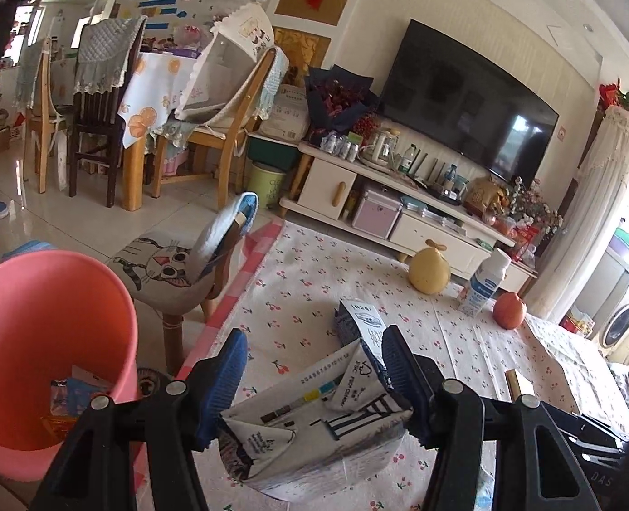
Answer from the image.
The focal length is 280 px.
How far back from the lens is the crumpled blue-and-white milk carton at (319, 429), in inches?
About 2.9in
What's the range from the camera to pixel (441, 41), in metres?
About 1.178m
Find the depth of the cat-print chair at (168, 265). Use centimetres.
About 58.6cm
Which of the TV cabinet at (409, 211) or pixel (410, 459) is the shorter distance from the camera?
Pixel (410, 459)
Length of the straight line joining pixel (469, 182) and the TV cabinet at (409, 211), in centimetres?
About 58.4cm
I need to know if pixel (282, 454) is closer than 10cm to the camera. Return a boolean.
True
